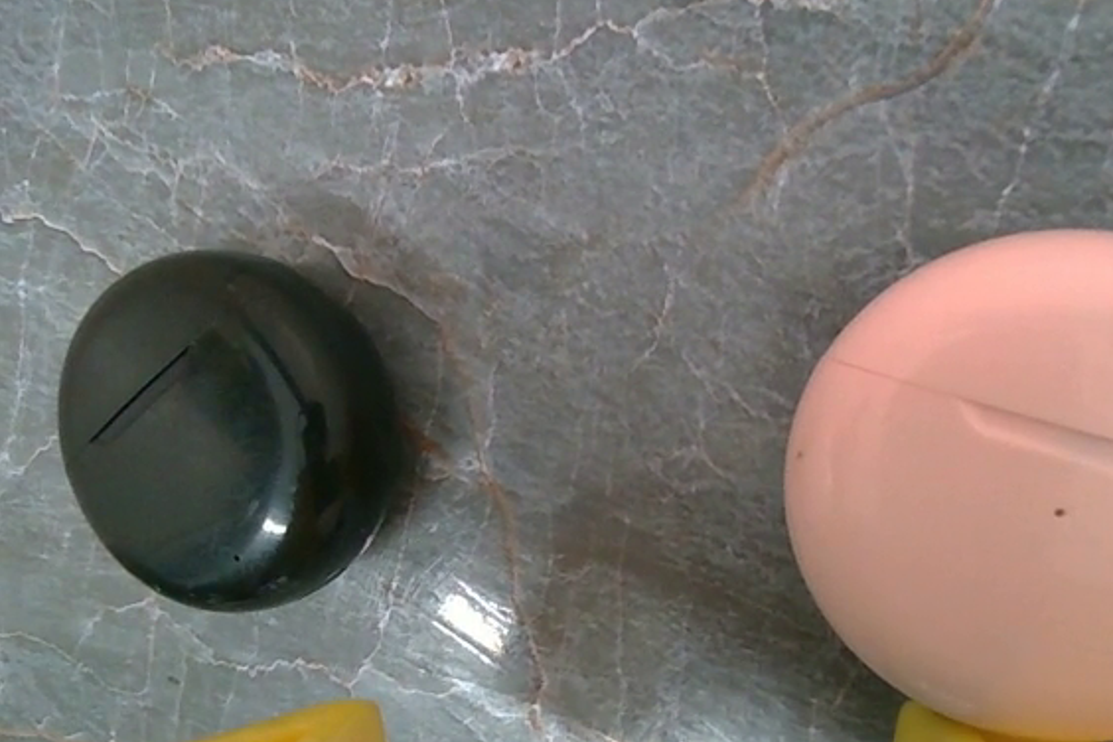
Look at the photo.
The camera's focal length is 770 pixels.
> How wide is the black case at (223, 429), for grasping purposes in m?
0.048
> If you measured from the camera, would the black case at (223, 429) or the pink case at (1031, 482) be closer?
pink case
> What's the length of the vector from the pink case at (1031, 482) to the black case at (223, 429) in m?
0.092
